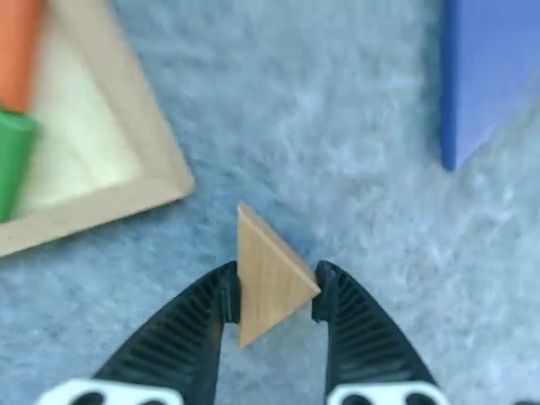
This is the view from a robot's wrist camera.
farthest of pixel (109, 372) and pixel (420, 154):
Pixel (420, 154).
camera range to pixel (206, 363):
84 millimeters.
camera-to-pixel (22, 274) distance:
132 millimeters.
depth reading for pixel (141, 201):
112 millimeters.
